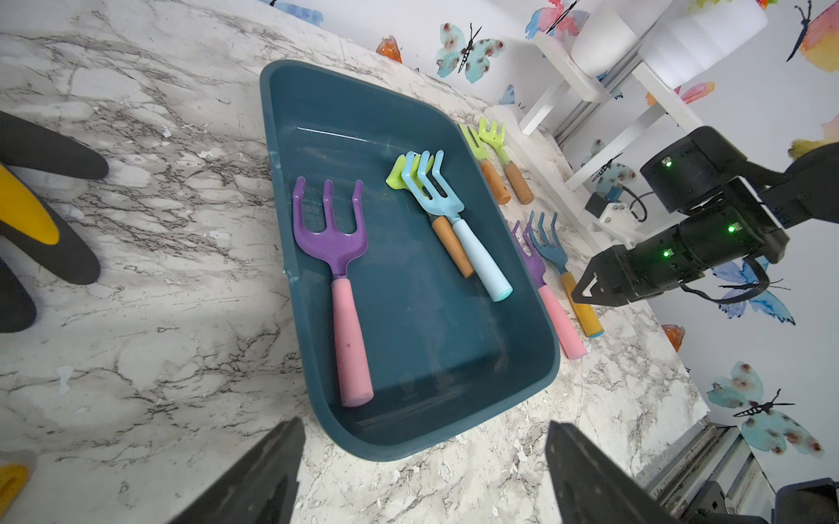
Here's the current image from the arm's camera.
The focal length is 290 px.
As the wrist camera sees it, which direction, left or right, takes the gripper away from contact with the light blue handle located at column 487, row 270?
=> left
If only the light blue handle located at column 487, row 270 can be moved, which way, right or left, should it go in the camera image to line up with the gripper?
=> left
